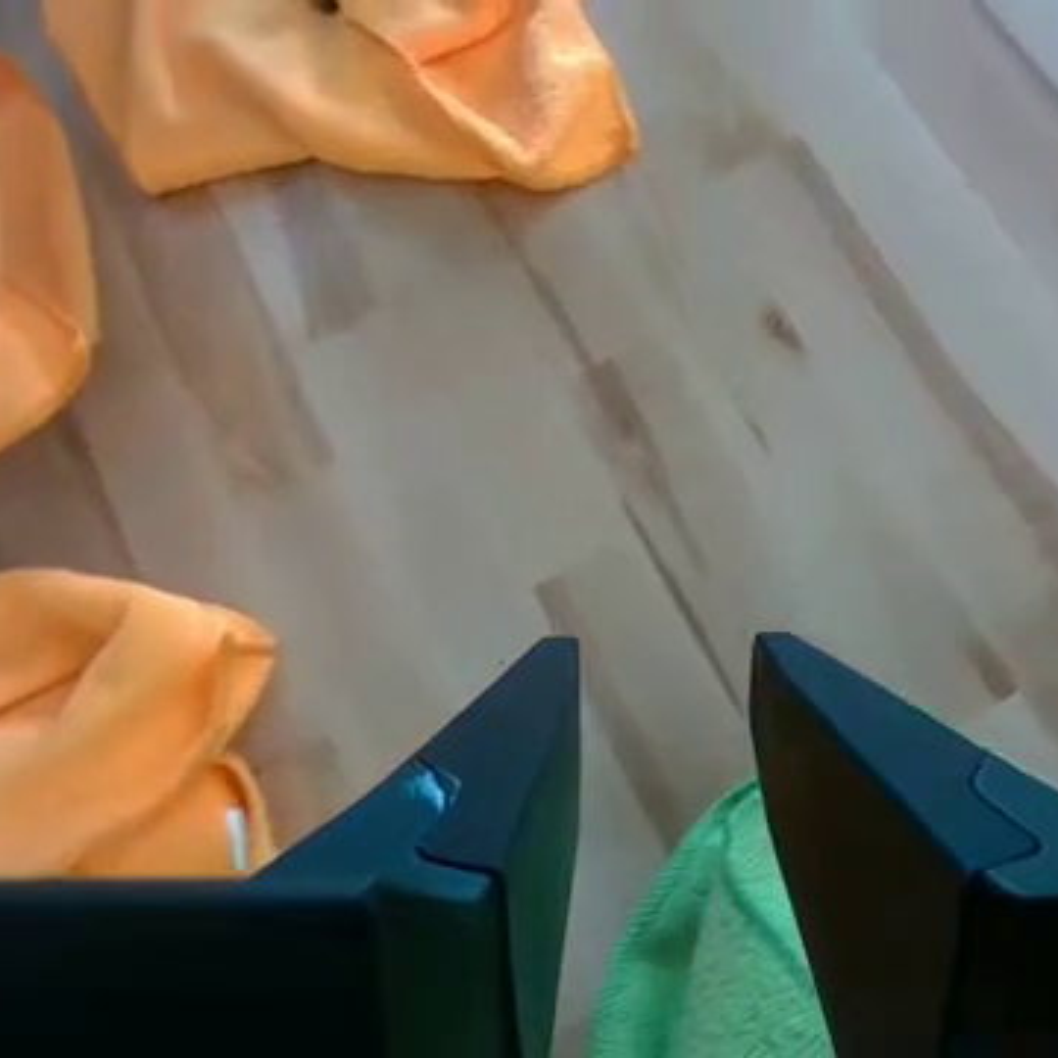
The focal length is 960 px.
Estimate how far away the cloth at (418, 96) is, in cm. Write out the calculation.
Real span ≈ 22.5 cm
Endpoints: (86, 96), (621, 96)
Span in pixels = 621 - 86 = 535 px
Distance from the camera = focal length * real span / span in pixels = 960 * 22.5 / 535 = 40.4 cm
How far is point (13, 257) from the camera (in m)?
0.34
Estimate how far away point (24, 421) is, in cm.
32.3
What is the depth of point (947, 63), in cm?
38.1
